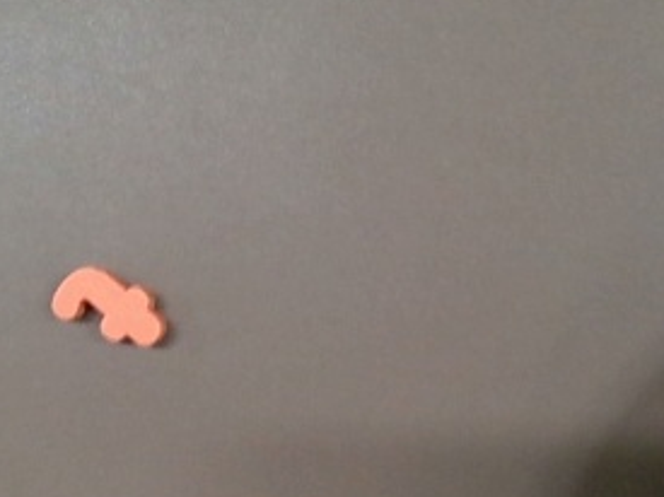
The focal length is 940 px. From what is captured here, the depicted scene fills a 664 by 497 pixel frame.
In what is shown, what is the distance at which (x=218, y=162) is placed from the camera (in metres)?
0.261

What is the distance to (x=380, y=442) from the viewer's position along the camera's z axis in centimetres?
25.8

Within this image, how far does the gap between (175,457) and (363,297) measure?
0.229ft

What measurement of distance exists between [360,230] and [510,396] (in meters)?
0.061

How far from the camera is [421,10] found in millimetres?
260

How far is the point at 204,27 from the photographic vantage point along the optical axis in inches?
10.30

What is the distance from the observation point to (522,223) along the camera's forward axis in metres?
0.258

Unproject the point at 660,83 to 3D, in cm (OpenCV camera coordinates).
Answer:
(8.6, -4.3, 25.8)

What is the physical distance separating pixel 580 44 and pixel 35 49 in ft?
0.489

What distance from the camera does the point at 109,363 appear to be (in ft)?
0.854

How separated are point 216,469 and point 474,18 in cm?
14.2

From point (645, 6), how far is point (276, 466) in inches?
6.22

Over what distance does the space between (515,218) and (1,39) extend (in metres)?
0.152

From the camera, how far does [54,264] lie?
0.857ft

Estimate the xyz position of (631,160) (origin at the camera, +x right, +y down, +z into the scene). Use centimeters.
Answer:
(7.9, -2.3, 25.8)

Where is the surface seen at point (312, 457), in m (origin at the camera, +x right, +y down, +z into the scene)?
(-0.006, 0.059, 0.258)

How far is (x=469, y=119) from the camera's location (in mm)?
259

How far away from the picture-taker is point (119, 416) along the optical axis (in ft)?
0.852
